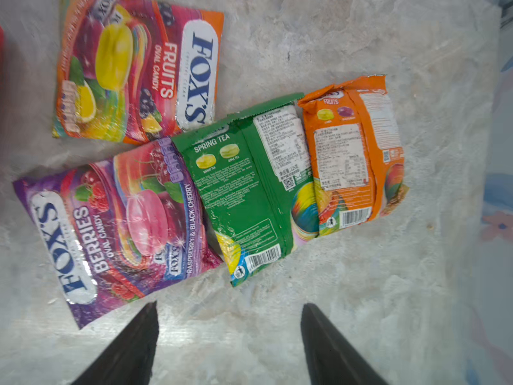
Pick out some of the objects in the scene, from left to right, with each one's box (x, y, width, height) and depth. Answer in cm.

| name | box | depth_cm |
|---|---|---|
| colorful fruit candy bag | [14, 138, 207, 190] | 18.4 |
| colorful fruit candy bag | [53, 0, 170, 144] | 19.0 |
| colorful fruit candy bag | [172, 94, 146, 192] | 20.8 |
| colorful fruit candy bag | [298, 76, 111, 159] | 21.7 |

